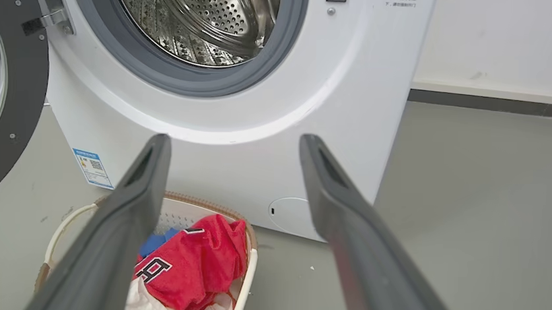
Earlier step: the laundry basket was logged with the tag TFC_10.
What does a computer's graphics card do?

It processes and outputs images to a display.

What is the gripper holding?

The gripper doesn't appear to be holding anything.

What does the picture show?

A gripper's two fingers are in front of an open white front-loading washing machine, with a basket of clothes on the floor below.

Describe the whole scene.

A white front-loading washing machine stands on a grey floor with its round door open, showing a metal drum. A basket holding red, blue and white fabric sits in front of it. Two dark gripper fingers reach in from the bottom of the view, and a pale wall with a dark strip along its base is at the upper right.

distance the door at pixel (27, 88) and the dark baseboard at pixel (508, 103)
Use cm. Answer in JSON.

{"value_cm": 118.0}

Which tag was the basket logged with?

The basket was logged with the tag TFC_10.

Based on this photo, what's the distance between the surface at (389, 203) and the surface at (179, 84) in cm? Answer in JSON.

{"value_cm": 52.9}

